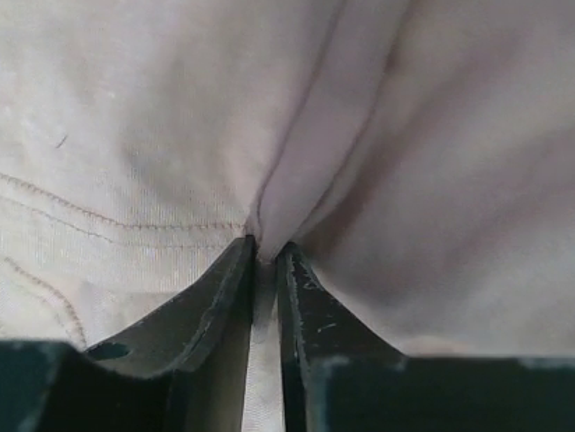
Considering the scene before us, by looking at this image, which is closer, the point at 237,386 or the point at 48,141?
the point at 237,386

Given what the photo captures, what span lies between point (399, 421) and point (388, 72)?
0.107 metres

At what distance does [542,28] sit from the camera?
115 millimetres

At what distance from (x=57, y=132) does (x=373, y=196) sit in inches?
3.48

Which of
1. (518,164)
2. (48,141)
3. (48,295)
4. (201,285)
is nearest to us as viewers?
(201,285)

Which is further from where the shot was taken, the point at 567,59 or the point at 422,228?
the point at 422,228

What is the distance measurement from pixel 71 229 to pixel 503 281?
0.125 m

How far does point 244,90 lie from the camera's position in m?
0.134

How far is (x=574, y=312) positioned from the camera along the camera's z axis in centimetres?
14.3

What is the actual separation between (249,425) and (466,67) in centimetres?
13.9

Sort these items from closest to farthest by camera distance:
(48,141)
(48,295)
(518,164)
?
(518,164) < (48,141) < (48,295)

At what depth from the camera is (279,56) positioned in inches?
5.02

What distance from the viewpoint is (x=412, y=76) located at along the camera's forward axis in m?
0.126

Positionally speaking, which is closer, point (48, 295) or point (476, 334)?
point (476, 334)

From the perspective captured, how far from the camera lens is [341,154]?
13.5 cm

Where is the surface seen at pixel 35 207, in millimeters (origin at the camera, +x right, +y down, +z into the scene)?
(-76, -3, 165)

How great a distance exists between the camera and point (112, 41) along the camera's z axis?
13.5 centimetres

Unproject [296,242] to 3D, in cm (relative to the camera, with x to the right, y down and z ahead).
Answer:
(0.2, 0.7, 14.4)

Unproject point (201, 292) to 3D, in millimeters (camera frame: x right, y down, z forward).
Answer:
(-16, 14, 104)

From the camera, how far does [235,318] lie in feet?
0.363

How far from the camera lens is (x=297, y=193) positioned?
141 millimetres

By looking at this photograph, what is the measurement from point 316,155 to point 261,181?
0.017m
